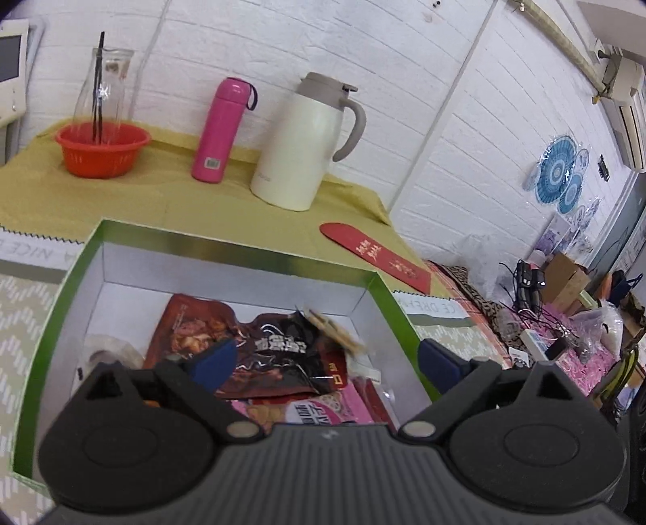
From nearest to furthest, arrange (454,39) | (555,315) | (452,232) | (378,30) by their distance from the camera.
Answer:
(378,30), (454,39), (452,232), (555,315)

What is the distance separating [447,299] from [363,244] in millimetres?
186

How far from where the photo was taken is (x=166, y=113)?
470mm

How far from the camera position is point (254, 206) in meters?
0.513

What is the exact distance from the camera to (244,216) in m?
0.467

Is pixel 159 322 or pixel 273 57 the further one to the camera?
pixel 273 57

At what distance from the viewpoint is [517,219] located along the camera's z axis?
101.1 cm

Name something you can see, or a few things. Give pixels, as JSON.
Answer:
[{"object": "green box", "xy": [60, 299]}]

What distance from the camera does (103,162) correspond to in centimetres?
33.8

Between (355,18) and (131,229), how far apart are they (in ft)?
1.932

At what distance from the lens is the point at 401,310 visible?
280 mm

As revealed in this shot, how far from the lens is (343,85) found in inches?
18.17

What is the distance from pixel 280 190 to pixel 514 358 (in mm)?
649

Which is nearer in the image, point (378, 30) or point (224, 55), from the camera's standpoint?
point (224, 55)

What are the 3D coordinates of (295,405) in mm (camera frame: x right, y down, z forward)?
(-23, 84, 172)

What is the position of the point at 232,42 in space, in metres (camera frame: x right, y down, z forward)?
(-0.191, -0.431, 0.429)

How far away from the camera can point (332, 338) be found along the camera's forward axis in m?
0.253

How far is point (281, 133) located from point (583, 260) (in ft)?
6.716
